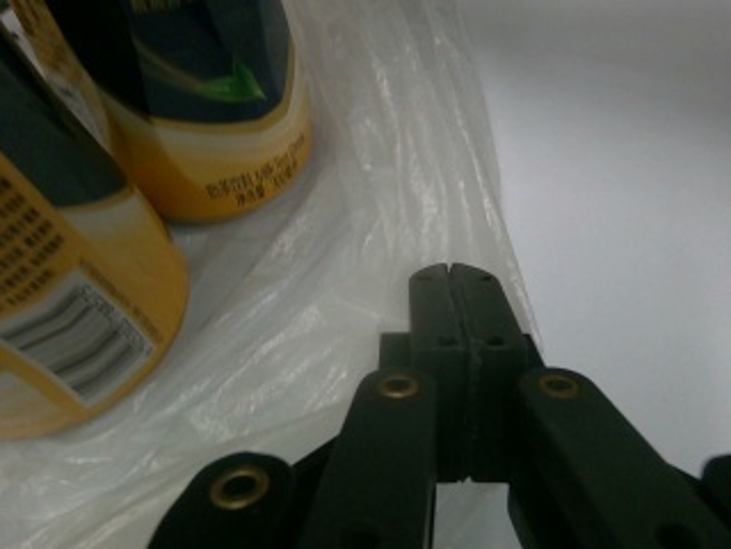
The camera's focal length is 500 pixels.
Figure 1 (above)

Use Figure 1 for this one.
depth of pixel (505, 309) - 89 mm
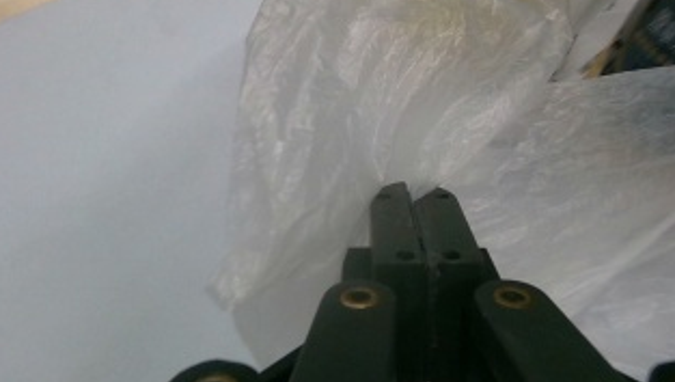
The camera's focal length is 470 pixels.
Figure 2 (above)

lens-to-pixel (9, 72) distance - 219 mm
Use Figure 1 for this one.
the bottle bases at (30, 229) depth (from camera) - 82 mm
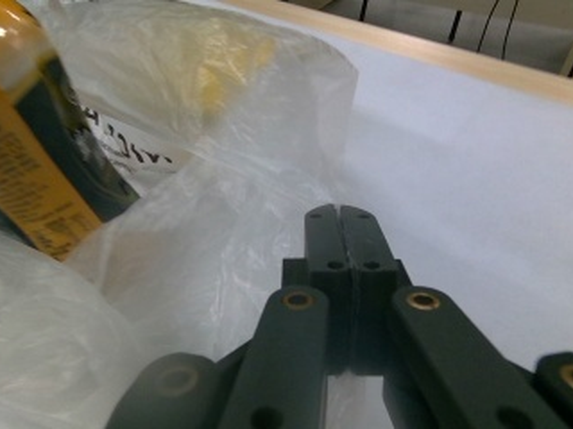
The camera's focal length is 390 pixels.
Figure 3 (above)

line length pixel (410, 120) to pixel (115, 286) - 209 mm
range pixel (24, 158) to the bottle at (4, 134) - 11 mm
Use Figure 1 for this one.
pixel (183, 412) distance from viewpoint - 114 mm
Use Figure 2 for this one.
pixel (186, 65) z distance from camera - 221 mm
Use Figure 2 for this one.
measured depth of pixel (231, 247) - 169 mm
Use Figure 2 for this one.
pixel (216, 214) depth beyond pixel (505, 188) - 33 mm
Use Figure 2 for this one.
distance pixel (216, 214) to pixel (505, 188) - 104 mm
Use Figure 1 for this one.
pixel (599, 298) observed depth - 128 mm
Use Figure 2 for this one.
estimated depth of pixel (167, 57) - 224 mm
